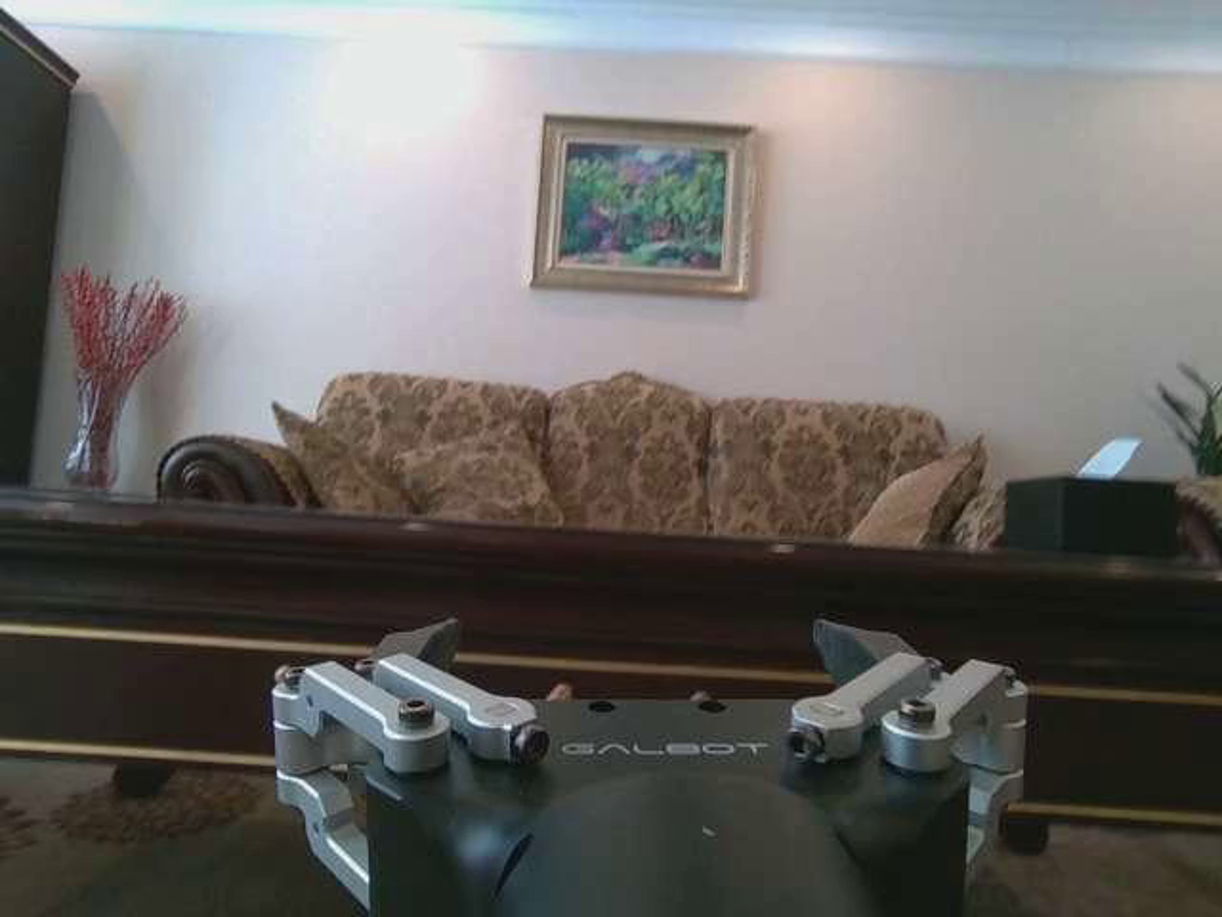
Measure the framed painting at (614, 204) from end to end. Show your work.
Actual span ~ 81.3 cm
Endpoints: (537, 200), (753, 212)
Span in pixels = sqrt((753 - 537)**2 + (212 - 200)**2) = 216 px
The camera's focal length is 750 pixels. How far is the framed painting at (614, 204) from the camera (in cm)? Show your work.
Depth = focal length * actual span / span in pixels = 750 * 81.3 / 216 = 282.3 cm
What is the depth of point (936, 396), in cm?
274.6
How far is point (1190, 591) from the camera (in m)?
0.564
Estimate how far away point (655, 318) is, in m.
2.792
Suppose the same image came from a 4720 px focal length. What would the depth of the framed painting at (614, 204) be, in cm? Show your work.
Depth = focal length * actual span / span in pixels = 4720 * 81.3 / 216 = 1776.6 cm
